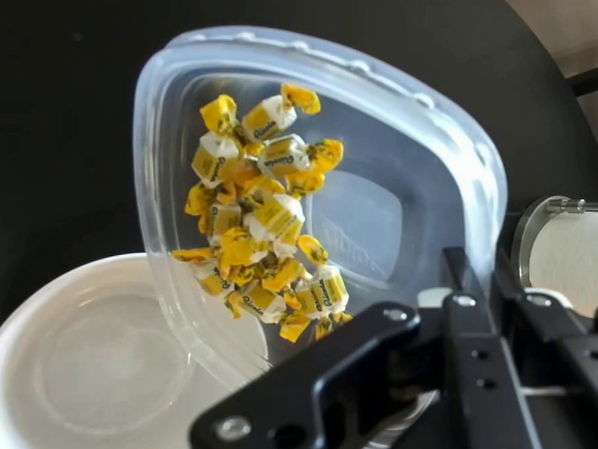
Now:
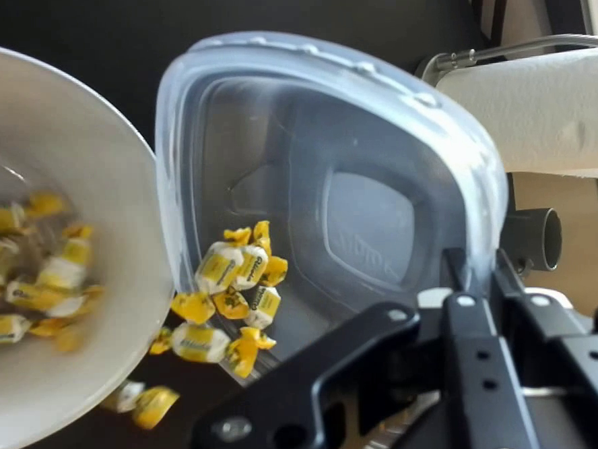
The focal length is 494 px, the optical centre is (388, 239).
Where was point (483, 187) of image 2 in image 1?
moved
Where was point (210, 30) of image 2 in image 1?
hidden
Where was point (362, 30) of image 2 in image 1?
hidden
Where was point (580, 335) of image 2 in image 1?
on the gripper
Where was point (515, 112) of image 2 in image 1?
out of view
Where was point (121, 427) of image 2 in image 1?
out of view
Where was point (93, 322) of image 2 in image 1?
hidden
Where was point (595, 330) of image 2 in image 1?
on the gripper
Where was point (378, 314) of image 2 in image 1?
on the gripper
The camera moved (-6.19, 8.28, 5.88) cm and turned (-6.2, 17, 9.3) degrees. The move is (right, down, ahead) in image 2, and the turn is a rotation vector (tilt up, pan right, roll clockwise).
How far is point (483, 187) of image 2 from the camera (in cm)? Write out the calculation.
Match in image 1: it moved, so can't triangulate
Depth ≈ 16.4 cm
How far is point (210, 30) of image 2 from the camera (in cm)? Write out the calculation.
Match in image 1: hidden, so can't triangulate
Depth ≈ 36.9 cm
